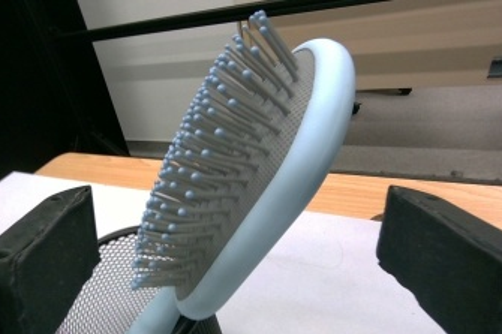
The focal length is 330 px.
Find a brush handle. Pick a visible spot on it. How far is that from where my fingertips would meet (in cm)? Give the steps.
Where the fingertips would meet: pixel (233, 198), depth: about 11.2 cm
Brush handle: pixel (304, 168), depth: about 8.4 cm
Ahead = object depth - fingertip depth = 8.4 - 11.2 = -2.8 cm
Right of the fingertips: about 1.6 cm
Down from the fingertips: about -0.9 cm
Total distance = sqrt(ahead^2 + right^2 + down^2) = sqrt((-2.8)^2 + 1.6^2 + (-0.9)^2) = 3.3 cm
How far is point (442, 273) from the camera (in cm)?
7.2
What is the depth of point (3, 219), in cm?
42.5
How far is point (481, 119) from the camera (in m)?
1.46
